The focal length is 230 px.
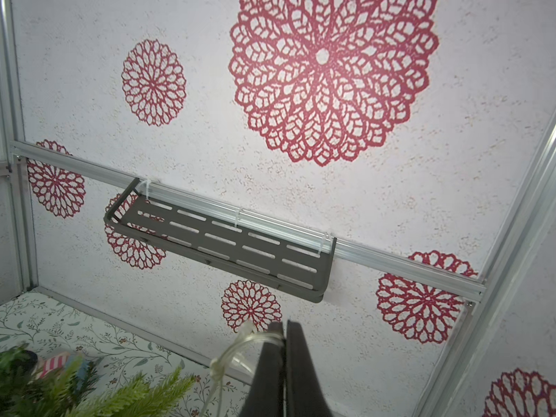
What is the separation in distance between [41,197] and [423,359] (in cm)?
111.6

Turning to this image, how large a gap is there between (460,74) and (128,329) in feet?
3.226

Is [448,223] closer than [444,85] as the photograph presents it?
No

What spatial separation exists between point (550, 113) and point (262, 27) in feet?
1.703

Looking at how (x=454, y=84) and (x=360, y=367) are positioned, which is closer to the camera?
(x=454, y=84)

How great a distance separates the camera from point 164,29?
0.499 meters

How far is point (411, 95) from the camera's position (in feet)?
1.350

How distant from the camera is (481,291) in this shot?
428mm

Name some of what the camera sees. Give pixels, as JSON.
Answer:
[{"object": "string lights", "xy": [232, 357]}]

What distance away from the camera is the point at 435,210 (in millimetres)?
448

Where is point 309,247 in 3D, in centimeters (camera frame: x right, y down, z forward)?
(6.9, 7.9, 50.2)

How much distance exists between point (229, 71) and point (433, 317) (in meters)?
0.657

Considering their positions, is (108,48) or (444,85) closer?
(444,85)

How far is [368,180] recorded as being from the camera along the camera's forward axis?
468mm

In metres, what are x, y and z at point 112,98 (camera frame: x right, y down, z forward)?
(-0.404, -0.251, 0.576)

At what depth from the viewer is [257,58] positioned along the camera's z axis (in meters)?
0.464

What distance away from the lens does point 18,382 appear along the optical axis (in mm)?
235

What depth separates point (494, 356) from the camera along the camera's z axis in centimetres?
41.2
